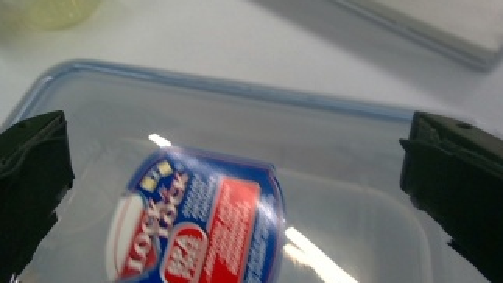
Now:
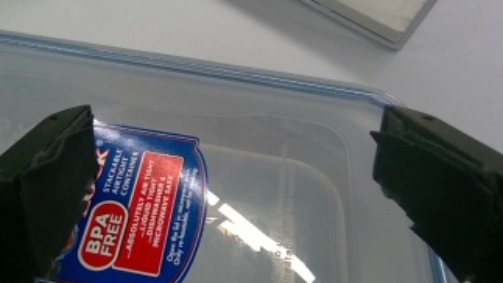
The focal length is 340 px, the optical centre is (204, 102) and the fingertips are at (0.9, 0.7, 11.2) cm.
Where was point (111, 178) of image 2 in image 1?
[191, 202]
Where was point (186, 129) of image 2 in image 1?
[261, 156]
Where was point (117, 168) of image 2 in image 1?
[197, 194]
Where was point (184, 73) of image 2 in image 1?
[254, 98]
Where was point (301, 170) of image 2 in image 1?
[382, 201]
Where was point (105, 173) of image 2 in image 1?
[186, 198]
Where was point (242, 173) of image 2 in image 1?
[320, 202]
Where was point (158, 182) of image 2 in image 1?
[234, 208]
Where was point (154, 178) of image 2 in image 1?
[231, 204]
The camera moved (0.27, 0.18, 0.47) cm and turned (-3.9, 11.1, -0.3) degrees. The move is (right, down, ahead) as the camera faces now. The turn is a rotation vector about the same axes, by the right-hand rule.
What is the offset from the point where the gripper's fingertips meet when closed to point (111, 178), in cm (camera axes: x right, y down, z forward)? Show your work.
Match in image 1: (191, 202)
Lens distortion: small
With the camera's turn undone = (191, 202) rotated by (3.9, -11.1, 0.3) degrees = (124, 179)
Shift in x = 124 - 111 = 13 px
Pixels from centre = 124 - 204 = -80 px
Depth = (focal length × move right - pixels from centre × move ahead) / shift = (340 × 0.27 - (-80) × 0.47) / 13 = (91.8 - (-37.6)) / 13 = 129.4 / 13 = 10.0 cm
Right of the camera = (x - centre x) × depth / focal length = (111 - 204) × 10.0 / 340 = -2.7 cm
Down from the camera = (y - centre y) × depth / focal length = (178 - 102) × 10.0 / 340 = 2.2 cm
Offset = (right, down, depth) - fingertips = (-2.7, 2.2, 10.0) - (0.9, 0.7, 11.2) = (-3.6, 1.5, -1.2) cm
Is that point where the fingertips would close? maybe
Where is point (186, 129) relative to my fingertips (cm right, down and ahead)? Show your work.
Match in image 1: (261, 156)
Lens distortion: small
With the camera's turn undone = (261, 156) rotated by (3.9, -11.1, 0.3) degrees = (194, 132)
Shift in x = 194 - 186 = 8 px, too small to triangulate
Depth by eye ≈ 20.1 cm
Right of the camera = (x - centre x) × depth / focal length = (186 - 204) × 20.1 / 340 = -1.1 cm
Down from the camera = (y - centre y) × depth / focal length = (129 - 102) × 20.1 / 340 = 1.6 cm
Offset = (right, down, depth) - fingertips = (-1.1, 1.6, 20.1) - (0.9, 0.7, 11.2) = (-2.0, 0.9, 8.9) cm
Is that point where the fingertips would close? no
